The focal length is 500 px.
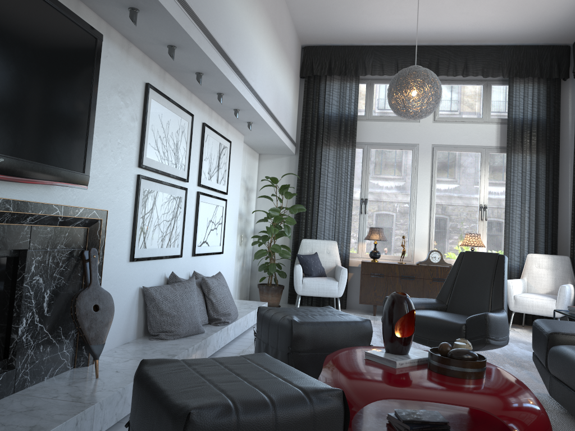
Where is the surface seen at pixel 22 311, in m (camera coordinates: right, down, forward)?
(-1.07, 0.47, 2.01)

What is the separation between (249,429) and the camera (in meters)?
1.39

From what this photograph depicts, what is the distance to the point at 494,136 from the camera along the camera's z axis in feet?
19.8

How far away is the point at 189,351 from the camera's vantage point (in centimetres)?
292

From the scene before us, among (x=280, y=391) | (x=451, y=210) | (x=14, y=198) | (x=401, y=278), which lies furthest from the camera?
(x=451, y=210)

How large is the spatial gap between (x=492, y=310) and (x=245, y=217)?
3.18m

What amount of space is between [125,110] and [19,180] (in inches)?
42.1

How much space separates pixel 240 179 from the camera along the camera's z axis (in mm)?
5302

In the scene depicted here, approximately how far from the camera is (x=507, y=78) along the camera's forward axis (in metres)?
6.07

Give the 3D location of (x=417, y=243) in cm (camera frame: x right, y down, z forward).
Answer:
(159, 58, 608)

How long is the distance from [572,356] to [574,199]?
3617 mm

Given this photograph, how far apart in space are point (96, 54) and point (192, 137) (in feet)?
5.24

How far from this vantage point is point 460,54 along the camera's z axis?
19.8 ft

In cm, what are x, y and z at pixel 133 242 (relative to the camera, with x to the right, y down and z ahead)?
(-91, 28, 296)

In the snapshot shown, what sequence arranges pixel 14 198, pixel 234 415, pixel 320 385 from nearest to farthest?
pixel 234 415 < pixel 320 385 < pixel 14 198

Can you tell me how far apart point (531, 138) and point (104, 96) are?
504 centimetres

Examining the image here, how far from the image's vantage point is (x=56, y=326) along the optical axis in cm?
224

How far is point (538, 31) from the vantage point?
5.57 m

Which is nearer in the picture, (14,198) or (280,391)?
(280,391)

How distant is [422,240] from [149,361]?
4803mm

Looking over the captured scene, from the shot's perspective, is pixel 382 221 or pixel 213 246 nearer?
pixel 213 246

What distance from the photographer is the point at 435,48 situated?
6088 mm

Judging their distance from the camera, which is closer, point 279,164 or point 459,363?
point 459,363
